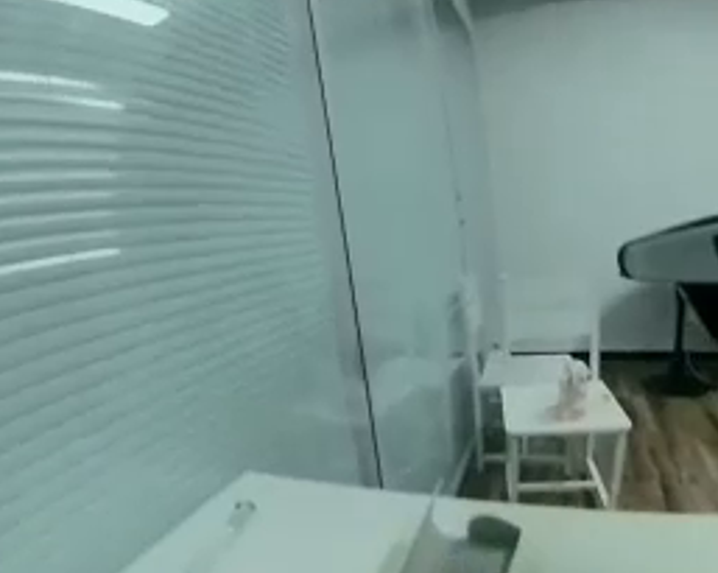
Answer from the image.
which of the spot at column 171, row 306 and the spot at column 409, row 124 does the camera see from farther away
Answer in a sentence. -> The farther one is the spot at column 409, row 124.
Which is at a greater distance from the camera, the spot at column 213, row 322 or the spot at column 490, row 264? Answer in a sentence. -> My answer is the spot at column 490, row 264.
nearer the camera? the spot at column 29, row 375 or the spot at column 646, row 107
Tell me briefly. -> The spot at column 29, row 375, I think.
